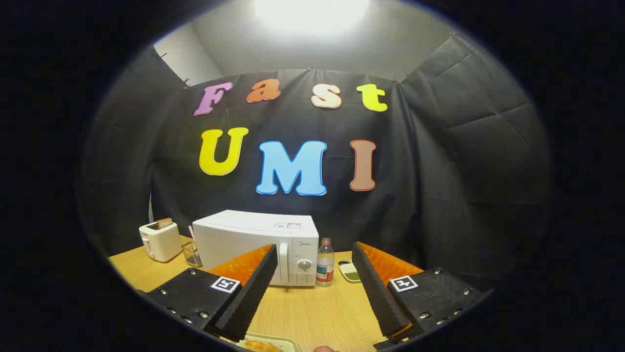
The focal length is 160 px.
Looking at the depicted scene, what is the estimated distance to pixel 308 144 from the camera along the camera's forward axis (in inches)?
30.47

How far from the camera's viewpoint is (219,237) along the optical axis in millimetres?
374

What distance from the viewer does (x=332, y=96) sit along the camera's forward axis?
2.681 ft

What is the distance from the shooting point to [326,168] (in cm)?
77.1

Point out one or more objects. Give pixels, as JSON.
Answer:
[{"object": "wooden table", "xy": [312, 313]}]

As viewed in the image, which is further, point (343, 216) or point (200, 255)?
point (343, 216)

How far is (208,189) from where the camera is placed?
72.4cm

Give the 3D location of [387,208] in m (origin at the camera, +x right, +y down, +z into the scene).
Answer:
(0.369, 0.154, 0.773)

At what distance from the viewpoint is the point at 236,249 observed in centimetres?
37.8

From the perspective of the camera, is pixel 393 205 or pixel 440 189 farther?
pixel 393 205

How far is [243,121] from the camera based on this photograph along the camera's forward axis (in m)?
0.78

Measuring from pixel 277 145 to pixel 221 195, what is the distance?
0.42 m

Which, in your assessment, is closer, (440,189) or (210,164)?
(440,189)

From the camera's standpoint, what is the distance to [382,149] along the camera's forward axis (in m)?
0.80

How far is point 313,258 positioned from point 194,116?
3.902 feet

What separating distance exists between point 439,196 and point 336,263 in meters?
0.59

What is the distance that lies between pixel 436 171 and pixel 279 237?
0.75 meters

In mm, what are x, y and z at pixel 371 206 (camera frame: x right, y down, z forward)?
(280, 142, 777)
